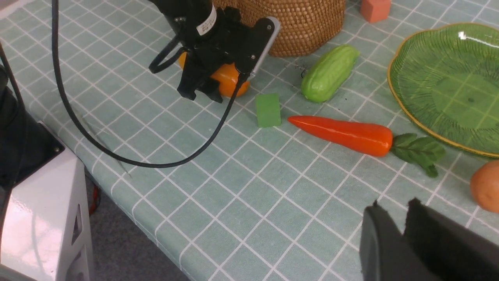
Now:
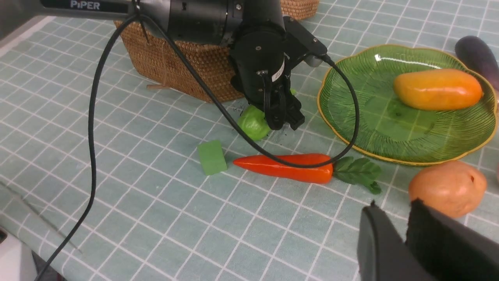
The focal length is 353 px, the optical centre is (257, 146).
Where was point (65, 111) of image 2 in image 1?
[130, 40]
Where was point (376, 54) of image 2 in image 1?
[461, 32]
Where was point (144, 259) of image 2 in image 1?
[189, 194]
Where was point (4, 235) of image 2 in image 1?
[63, 147]
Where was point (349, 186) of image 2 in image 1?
[405, 164]
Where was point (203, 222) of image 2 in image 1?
[250, 171]
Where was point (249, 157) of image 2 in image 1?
[305, 117]
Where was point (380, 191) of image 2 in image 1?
[437, 175]
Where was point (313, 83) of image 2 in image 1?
[384, 52]
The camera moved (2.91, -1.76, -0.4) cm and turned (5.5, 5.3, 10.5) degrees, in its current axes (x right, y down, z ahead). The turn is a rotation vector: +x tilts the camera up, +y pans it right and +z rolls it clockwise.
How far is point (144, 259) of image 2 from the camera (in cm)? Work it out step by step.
Match in image 1: (189, 194)
Lens distortion: small
Without the rotation = (189, 194) rotated by (-5.5, -5.3, -10.5) degrees = (166, 246)
Parallax in x = 166 − 144 = 22 px
Pixels from centre = 166 − 257 = -91 px
Depth = (focal length × move right − pixels from centre × move ahead) / parallax = (353 × 2.91 − (-91) × (-0.4)) / 22 = (1027.23 − 36.4) / 22 = 990.83 / 22 = 45.0 cm
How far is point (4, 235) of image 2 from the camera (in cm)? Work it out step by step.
Match in image 1: (63, 147)
Lens distortion: small
Without the rotation = (63, 147) rotated by (-5.5, -5.3, -10.5) degrees = (23, 223)
Parallax in x = 23 − 4 = 19 px
Pixels from centre = 23 − 257 = -234 px
Depth = (focal length × move right − pixels from centre × move ahead) / parallax = (353 × 2.91 − (-234) × (-0.4)) / 19 = (1027.23 − 93.6) / 19 = 933.63 / 19 = 49.1 cm
